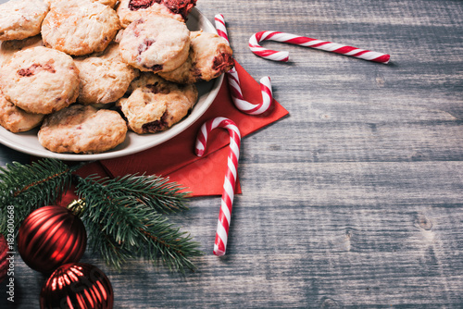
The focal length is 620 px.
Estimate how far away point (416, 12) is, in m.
0.691
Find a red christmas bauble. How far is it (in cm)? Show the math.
Location: (51, 239)
Endpoints: (19, 252), (83, 225)
Size in pixels = √((83 − 19)² + (252 − 225)²) = 69 px
True size ≈ 5.0 cm
Distance from the camera = focal length × true size / size in pixels = 620 × 5.0 / 69 = 44.9 cm
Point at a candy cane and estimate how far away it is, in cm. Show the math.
Location: (308, 43)
Endpoints: (249, 41), (390, 55)
Size in pixels = √((390 − 249)² + (55 − 41)²) = 142 px
True size ≈ 14.5 cm
Distance from the camera = focal length × true size / size in pixels = 620 × 14.5 / 142 = 63.3 cm
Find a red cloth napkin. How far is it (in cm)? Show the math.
Location: (184, 143)
Endpoints: (81, 175), (277, 103)
Size in pixels = √((277 − 81)² + (175 − 103)²) = 209 px
True size ≈ 18.7 cm
Distance from the camera = focal length × true size / size in pixels = 620 × 18.7 / 209 = 55.5 cm
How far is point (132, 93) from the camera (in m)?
0.528
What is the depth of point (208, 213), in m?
0.534
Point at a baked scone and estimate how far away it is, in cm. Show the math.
Location: (82, 130)
Endpoints: (38, 133), (126, 128)
Size in pixels = √((126 − 38)² + (133 − 128)²) = 88 px
True size ≈ 7.3 cm
Distance from the camera = focal length × true size / size in pixels = 620 × 7.3 / 88 = 51.4 cm
